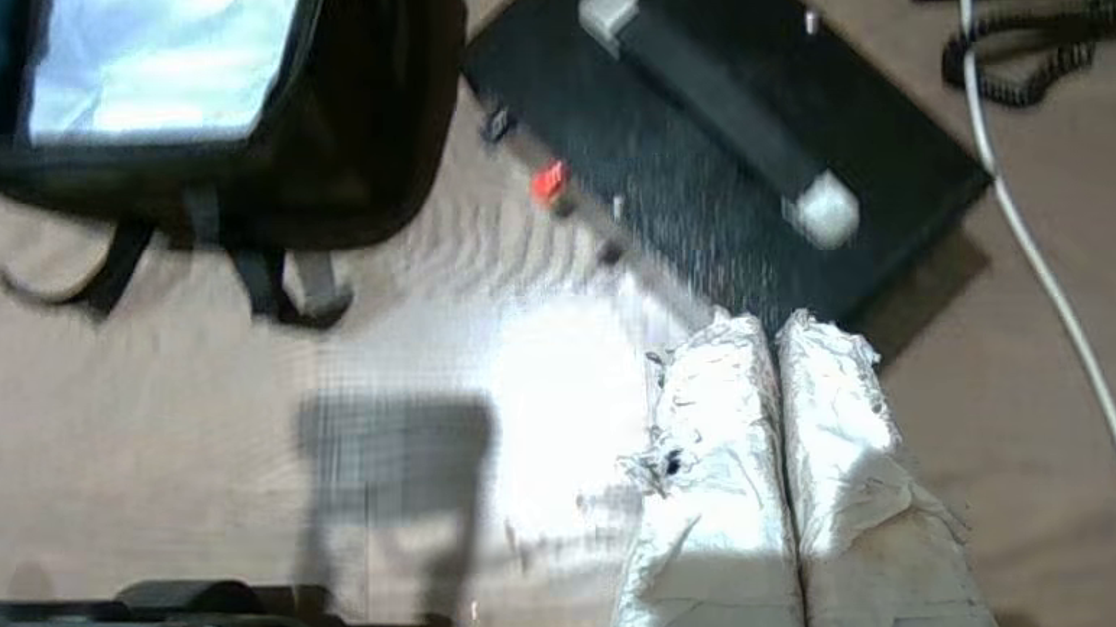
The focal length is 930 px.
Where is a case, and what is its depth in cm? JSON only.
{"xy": [869, 148], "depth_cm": 50.6}
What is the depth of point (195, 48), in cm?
68.6
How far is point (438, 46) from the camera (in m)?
0.678
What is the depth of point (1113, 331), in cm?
63.7
